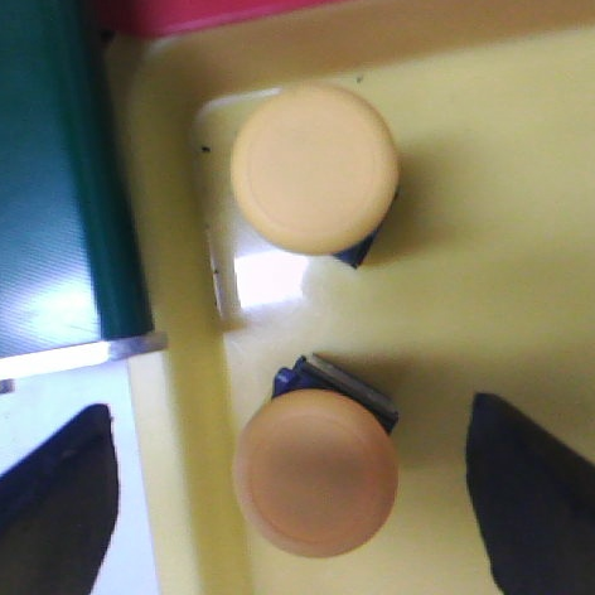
**Required end-effector translation to the yellow button located at (313,159)?**
Measured from the fingertips in the gripper frame, the yellow button located at (313,159) lies 0.1 inches right, 1.8 inches up and 1.9 inches forward.

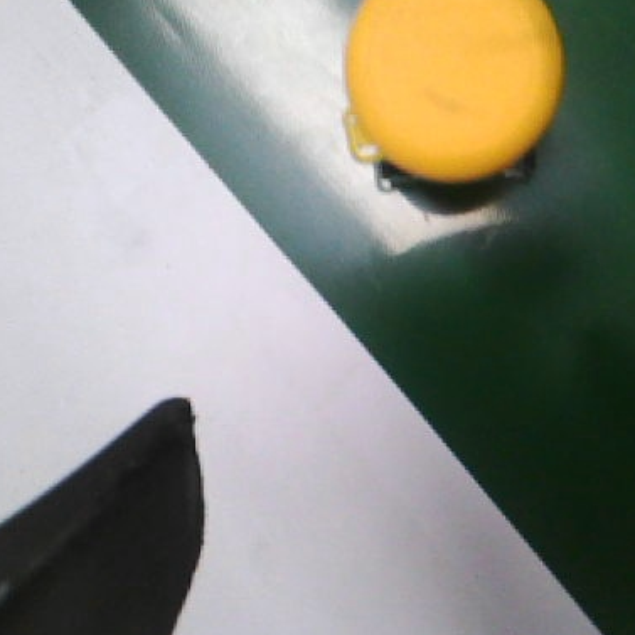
**Required end-effector translation to the yellow button?**
Measured from the fingertips in the gripper frame, the yellow button lies 0.0 inches right, 1.8 inches up and 1.8 inches forward.

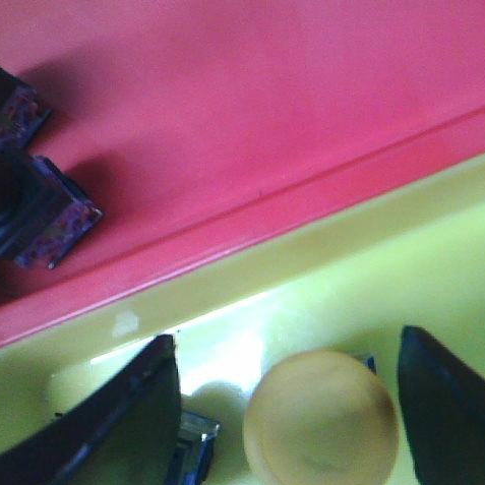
**Required end-effector translation to the red tray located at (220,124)?**
Measured from the fingertips in the gripper frame, the red tray lies 1.3 inches left, 1.5 inches up and 4.9 inches forward.

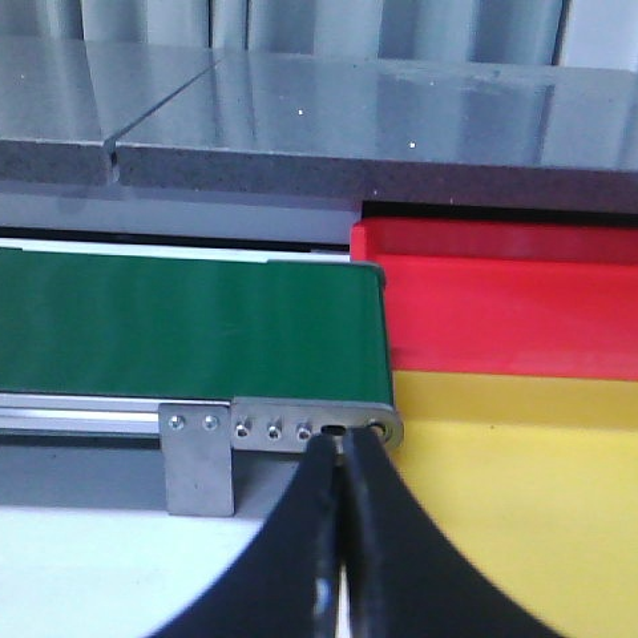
**Required end-effector translation to the yellow tray located at (606,501)?**
Measured from the fingertips in the gripper frame, the yellow tray located at (606,501) lies 5.4 inches right, 5.9 inches down and 7.6 inches forward.

